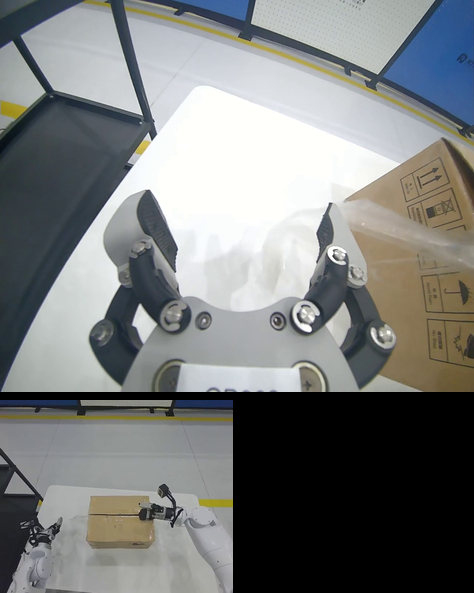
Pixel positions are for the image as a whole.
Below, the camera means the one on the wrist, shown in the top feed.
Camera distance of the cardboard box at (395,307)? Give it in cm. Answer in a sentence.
Seen from the camera, the cardboard box at (395,307) lies at a depth of 17 cm.
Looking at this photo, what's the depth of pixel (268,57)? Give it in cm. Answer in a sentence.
Along the camera's viewing axis, pixel (268,57) is 165 cm out.
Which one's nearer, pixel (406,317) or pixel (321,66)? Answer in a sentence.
Of pixel (321,66) and pixel (406,317), the one nearer the lens is pixel (406,317).
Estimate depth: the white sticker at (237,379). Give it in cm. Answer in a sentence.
The distance from the camera to the white sticker at (237,379) is 4 cm.
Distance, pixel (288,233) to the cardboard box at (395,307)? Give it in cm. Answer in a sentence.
In the real scene, pixel (288,233) and the cardboard box at (395,307) are separated by 14 cm, point to point.
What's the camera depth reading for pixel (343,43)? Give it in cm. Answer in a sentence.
The camera depth at pixel (343,43) is 163 cm.
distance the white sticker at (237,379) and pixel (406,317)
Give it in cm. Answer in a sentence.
distance from the white sticker at (237,379) to pixel (406,317) is roughly 21 cm
